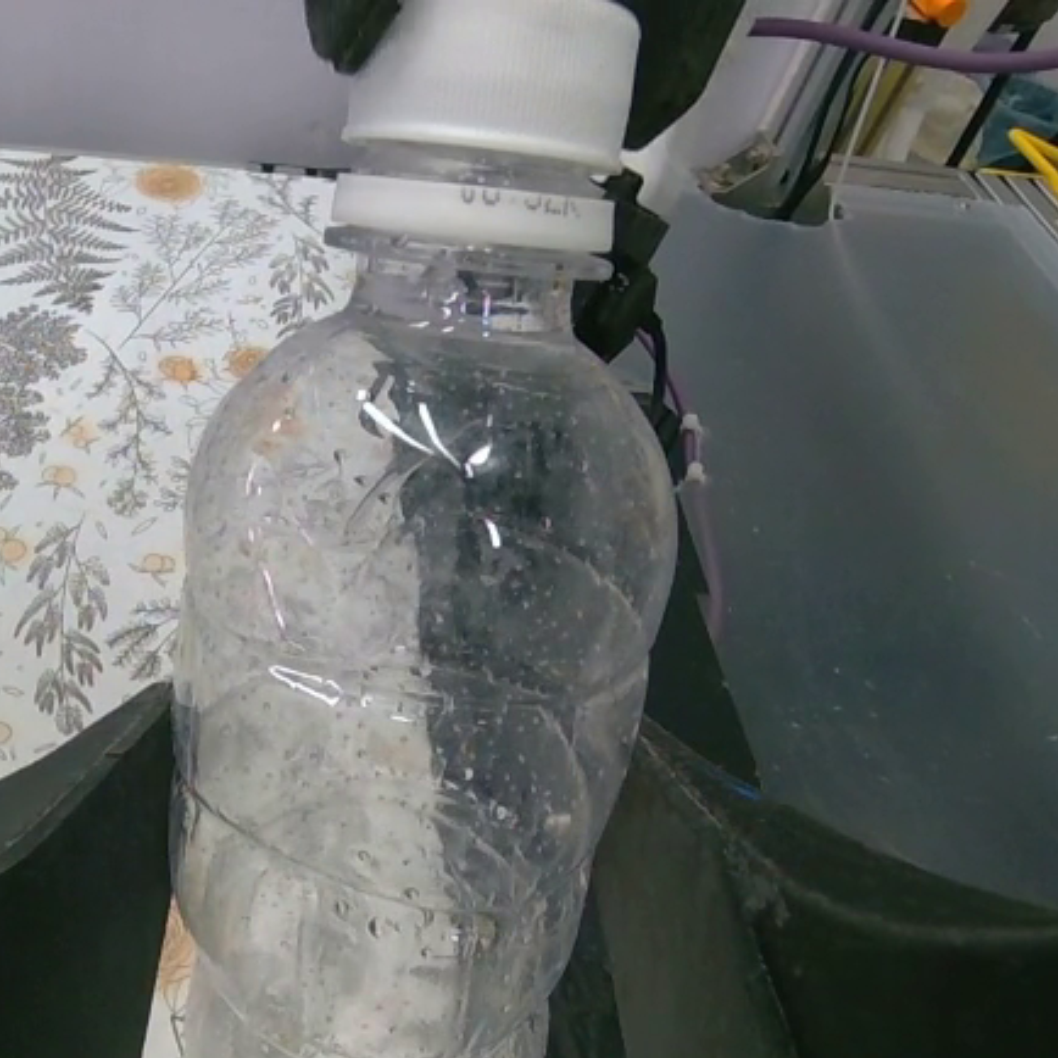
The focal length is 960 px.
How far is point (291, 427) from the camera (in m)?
0.10
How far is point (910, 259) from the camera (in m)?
0.69
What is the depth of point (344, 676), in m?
0.10
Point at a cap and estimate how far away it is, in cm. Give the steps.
Position in the image: (530, 79)
Opposite edges: (370, 58), (629, 89)
Size in the image = √((629 - 370)² + (89 - 58)²) = 261 px
Physical size ≈ 2.6 cm
Depth = focal length × physical size / size in the image = 960 × 2.6 / 261 = 9.6 cm
